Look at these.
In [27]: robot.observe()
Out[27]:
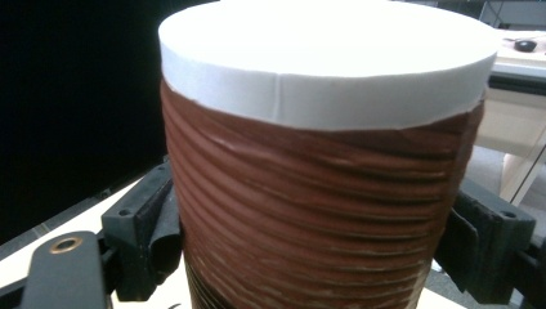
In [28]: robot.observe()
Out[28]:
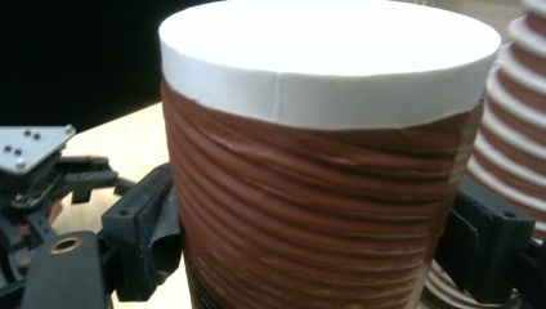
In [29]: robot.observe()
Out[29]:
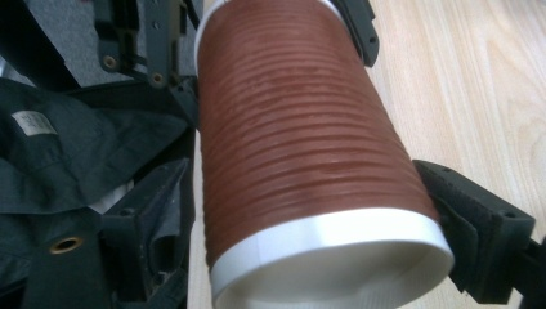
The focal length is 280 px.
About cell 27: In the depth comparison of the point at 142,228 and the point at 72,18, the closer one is the point at 142,228.
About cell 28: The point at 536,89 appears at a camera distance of 13.3cm.
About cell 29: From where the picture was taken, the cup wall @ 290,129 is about 6.9cm away.
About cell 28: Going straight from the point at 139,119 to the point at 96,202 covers 21.2cm.
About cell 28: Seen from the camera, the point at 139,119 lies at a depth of 53.3cm.
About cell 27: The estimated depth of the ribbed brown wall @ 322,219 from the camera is 4.9cm.
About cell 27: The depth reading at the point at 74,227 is 57.9cm.
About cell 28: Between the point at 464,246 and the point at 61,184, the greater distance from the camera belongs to the point at 61,184.
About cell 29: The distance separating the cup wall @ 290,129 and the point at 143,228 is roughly 4.2cm.
